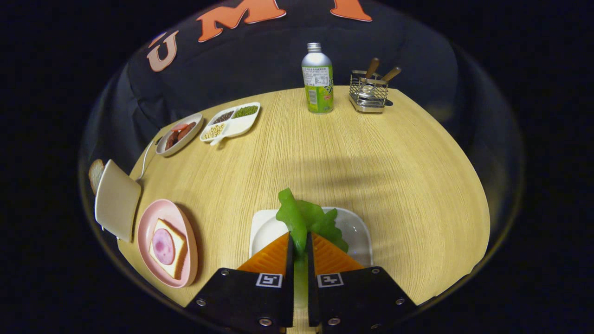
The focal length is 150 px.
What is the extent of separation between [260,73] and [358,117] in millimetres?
461

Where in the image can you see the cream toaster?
(115,199)

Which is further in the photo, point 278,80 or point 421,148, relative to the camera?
point 278,80

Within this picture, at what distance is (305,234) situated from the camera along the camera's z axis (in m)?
0.134

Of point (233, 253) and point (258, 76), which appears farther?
point (258, 76)

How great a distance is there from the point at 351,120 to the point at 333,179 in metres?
0.165

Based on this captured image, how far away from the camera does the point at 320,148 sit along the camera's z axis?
0.843 ft

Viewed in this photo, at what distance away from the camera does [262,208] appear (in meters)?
0.203

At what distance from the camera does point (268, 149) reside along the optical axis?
275mm

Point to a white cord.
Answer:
[144, 161]

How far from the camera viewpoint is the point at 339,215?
0.173m

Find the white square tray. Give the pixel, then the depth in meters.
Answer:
(359, 232), 0.157 meters

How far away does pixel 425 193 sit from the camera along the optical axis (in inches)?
6.88

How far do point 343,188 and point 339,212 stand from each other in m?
0.045

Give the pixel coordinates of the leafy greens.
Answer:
[306, 217]

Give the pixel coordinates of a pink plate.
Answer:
(146,232)

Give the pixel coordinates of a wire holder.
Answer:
[369, 93]

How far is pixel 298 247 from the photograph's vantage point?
122 millimetres

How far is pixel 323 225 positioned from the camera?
0.515 feet

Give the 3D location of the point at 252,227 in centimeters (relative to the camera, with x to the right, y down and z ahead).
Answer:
(-6.3, 8.1, 17.8)

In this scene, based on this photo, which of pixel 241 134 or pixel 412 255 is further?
pixel 241 134

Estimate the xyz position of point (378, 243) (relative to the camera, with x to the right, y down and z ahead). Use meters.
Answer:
(0.093, 0.098, 0.148)

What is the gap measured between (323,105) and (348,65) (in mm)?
357
